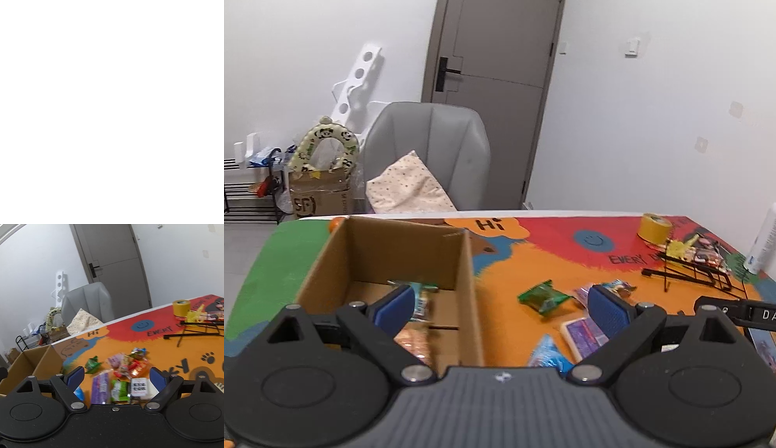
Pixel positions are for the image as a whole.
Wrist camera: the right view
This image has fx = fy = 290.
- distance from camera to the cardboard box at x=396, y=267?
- 359 mm
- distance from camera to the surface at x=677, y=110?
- 946 mm
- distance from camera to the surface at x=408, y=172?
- 1007 mm
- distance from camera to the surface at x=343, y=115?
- 1500 mm
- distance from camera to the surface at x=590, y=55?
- 1441 mm
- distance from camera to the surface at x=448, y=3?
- 1458 mm
